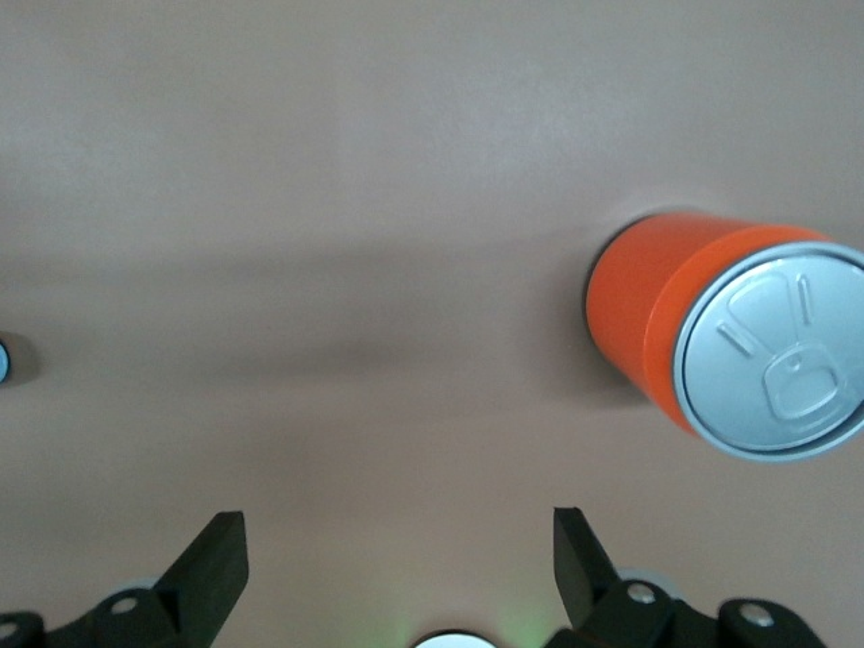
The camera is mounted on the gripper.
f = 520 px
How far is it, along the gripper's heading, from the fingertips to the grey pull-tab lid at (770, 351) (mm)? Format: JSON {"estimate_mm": 205}
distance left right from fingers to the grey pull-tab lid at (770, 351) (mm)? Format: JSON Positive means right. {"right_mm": 250}
